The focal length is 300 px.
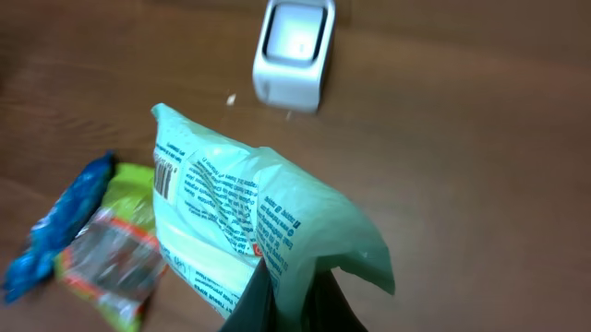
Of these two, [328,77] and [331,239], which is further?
[328,77]

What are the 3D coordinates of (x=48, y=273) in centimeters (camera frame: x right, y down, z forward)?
(-29.3, 13.1, 35.6)

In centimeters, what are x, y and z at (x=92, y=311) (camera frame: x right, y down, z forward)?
(-23.5, 17.2, 34.8)

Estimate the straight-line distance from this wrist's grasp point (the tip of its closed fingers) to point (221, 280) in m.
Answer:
0.03

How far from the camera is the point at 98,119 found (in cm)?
45.8

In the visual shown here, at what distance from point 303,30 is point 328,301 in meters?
0.36

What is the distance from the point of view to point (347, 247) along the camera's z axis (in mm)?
78

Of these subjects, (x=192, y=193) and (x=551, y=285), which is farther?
(x=551, y=285)

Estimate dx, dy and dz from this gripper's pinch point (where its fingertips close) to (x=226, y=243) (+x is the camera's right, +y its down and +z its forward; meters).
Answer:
(-0.023, -0.007, 0.009)

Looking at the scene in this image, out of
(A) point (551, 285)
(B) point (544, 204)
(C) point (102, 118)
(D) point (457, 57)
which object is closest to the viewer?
(A) point (551, 285)

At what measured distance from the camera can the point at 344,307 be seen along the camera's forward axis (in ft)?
0.21

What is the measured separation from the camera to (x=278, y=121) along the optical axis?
1.353 ft

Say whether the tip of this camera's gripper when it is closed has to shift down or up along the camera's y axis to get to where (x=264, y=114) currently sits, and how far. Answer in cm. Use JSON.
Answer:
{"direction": "up", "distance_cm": 10.5}

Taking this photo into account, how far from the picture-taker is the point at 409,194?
1.150 feet

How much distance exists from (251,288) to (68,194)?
15.66 inches

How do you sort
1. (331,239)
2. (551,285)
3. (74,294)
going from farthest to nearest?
1. (74,294)
2. (551,285)
3. (331,239)

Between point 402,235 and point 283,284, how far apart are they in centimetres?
29.1

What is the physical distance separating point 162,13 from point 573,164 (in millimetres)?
647

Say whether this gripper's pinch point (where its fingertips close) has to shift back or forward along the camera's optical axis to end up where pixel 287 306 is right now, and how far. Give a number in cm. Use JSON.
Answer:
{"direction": "back", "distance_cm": 1.9}

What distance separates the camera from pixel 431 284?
1.023 feet

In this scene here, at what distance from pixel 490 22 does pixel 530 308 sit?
14.84 inches

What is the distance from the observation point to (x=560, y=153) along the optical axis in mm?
345

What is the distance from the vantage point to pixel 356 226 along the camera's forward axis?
0.270 ft

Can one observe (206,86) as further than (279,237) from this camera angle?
Yes

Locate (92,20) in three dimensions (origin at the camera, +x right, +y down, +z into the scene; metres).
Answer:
(-0.373, -0.269, 0.553)

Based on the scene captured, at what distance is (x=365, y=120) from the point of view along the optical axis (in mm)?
395
